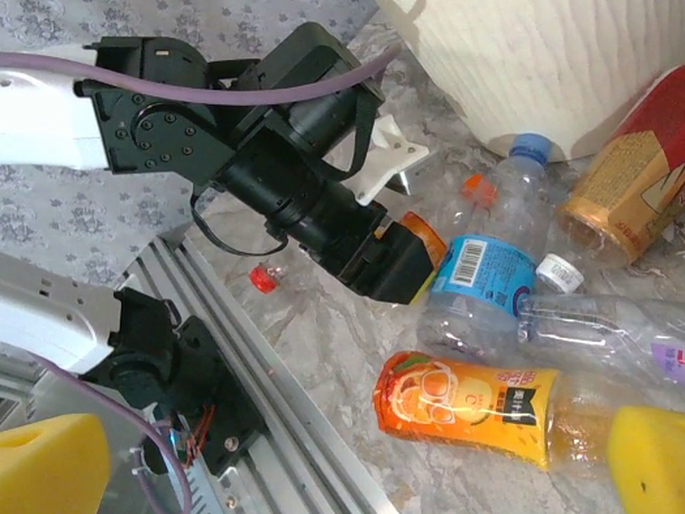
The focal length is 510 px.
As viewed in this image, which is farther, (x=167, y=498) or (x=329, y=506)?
(x=167, y=498)

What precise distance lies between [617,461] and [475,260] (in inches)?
11.07

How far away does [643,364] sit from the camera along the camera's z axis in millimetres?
296

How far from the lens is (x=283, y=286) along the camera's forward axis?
0.573 m

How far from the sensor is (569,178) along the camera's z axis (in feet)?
1.427

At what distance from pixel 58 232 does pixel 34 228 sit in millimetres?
29

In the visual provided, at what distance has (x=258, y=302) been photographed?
1.916 ft

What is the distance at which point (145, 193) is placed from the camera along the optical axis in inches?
29.55

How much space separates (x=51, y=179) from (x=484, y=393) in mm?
617

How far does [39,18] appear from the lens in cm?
58.6

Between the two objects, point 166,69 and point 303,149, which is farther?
point 303,149

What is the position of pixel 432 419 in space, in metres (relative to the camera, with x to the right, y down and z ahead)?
(0.061, 0.109, 0.343)

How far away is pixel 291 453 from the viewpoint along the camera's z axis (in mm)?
461

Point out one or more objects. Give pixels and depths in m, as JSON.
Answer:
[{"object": "red-labelled bottle", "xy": [651, 157], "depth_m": 0.335}, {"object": "blue-labelled bottle", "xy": [482, 273], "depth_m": 0.362}]

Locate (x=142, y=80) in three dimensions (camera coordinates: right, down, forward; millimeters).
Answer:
(-107, -95, 271)

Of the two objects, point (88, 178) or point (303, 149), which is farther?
point (88, 178)

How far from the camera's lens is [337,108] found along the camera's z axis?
0.312m

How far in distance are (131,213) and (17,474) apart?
0.736m
